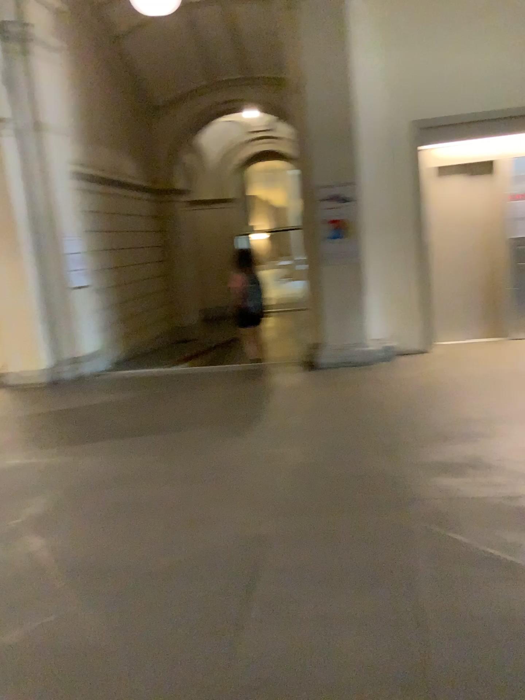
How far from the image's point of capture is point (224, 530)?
318 cm

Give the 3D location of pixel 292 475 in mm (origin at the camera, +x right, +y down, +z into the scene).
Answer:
(205, 876, 3822)

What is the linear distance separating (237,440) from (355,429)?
94 cm

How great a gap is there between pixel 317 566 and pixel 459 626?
707mm

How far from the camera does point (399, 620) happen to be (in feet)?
7.60

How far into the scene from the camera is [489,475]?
11.6 ft

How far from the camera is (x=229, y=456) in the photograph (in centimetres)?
430

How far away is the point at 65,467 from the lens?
4.42 m

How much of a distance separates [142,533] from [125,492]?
63 cm

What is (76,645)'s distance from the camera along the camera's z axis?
236 cm

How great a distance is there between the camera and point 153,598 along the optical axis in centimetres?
262

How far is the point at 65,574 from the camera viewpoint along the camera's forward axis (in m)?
2.89

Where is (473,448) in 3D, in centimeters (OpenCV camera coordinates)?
(144, 72, 396)

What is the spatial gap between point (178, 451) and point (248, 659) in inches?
96.1

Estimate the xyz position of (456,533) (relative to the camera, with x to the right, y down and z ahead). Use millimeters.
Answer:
(976, 954, 2908)

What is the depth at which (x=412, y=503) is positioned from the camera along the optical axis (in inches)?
129

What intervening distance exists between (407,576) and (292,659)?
69cm
